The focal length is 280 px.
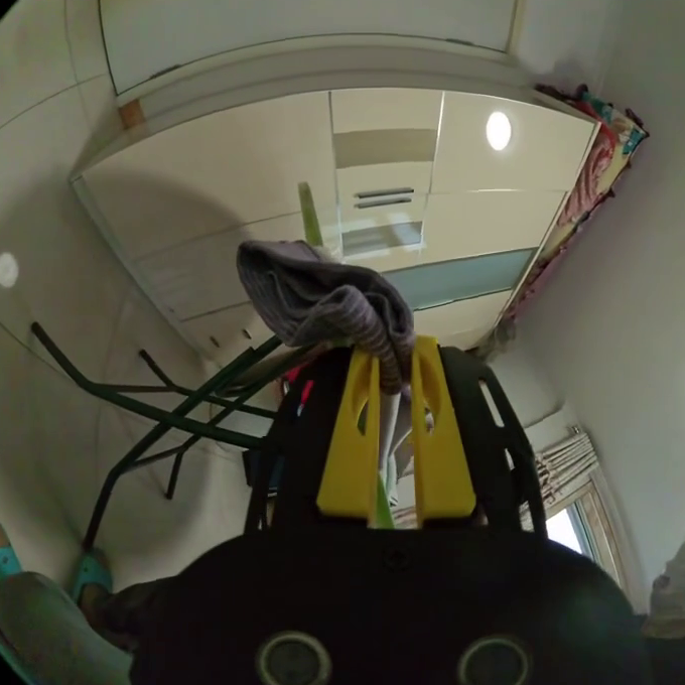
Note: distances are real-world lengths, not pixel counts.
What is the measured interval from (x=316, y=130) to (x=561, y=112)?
1.246m

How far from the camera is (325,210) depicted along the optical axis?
50.29 inches

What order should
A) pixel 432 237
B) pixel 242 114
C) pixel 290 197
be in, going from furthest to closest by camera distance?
1. pixel 432 237
2. pixel 290 197
3. pixel 242 114

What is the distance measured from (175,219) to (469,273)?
2.011 m

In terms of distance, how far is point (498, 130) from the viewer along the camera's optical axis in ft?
3.192

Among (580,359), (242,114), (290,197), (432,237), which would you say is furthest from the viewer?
(580,359)

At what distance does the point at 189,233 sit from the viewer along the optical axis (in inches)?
44.79

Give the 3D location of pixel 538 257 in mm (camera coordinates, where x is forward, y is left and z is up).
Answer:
(1968, -1652, 740)

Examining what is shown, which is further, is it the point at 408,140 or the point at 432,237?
the point at 432,237

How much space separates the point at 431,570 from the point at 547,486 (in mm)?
3597

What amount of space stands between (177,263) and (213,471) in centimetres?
131.9

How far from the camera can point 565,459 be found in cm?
249.9

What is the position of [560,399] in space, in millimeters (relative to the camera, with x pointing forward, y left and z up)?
(2927, -2814, -767)

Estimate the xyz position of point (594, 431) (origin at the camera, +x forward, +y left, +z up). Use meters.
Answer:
(2.405, -2.981, -1.109)

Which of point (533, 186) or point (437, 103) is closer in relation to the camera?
point (437, 103)

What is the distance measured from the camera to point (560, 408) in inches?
115.18

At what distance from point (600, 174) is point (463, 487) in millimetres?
2252

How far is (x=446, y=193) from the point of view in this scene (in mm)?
1322

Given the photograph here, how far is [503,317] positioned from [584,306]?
36.61 inches

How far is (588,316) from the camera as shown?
210.5cm

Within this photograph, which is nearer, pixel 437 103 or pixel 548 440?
pixel 437 103

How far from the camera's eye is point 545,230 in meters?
1.631

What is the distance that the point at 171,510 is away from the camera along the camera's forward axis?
3.867ft
